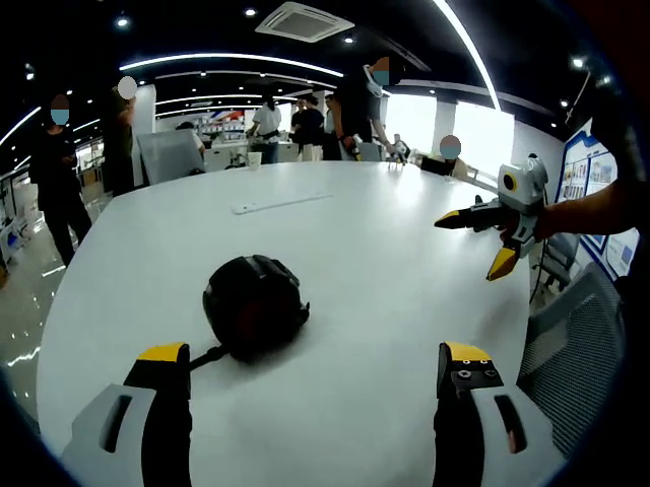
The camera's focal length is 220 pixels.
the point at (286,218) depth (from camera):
47.3 centimeters.
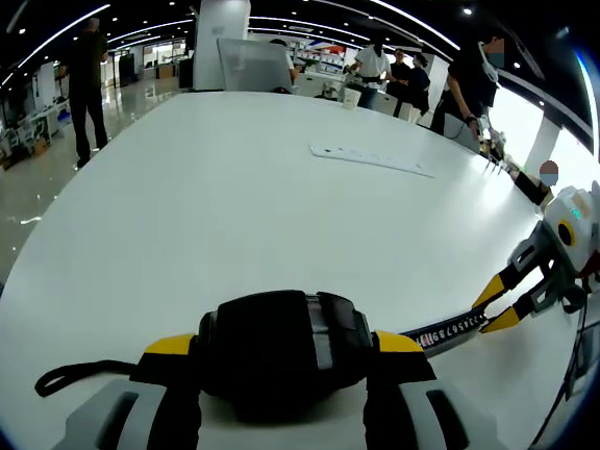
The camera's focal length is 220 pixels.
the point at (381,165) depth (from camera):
42.1 centimeters.
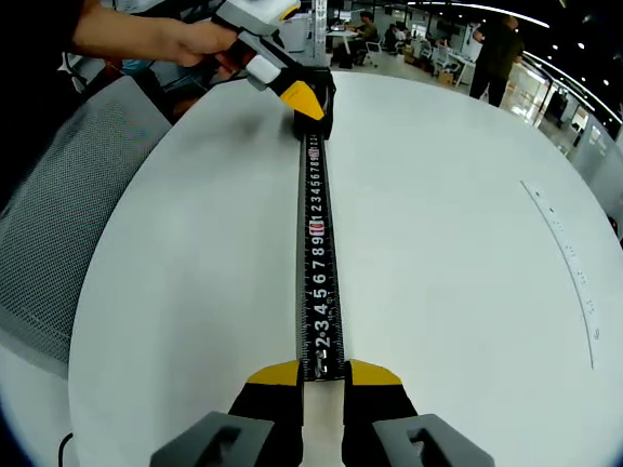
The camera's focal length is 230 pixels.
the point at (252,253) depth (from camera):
16.7 centimeters.
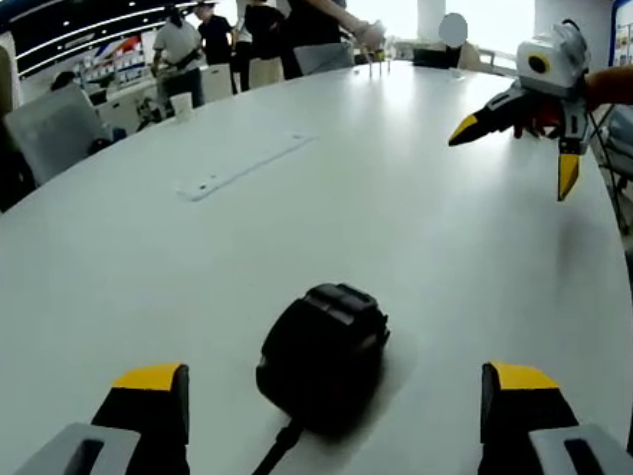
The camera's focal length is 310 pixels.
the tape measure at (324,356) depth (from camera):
14.1 centimeters.
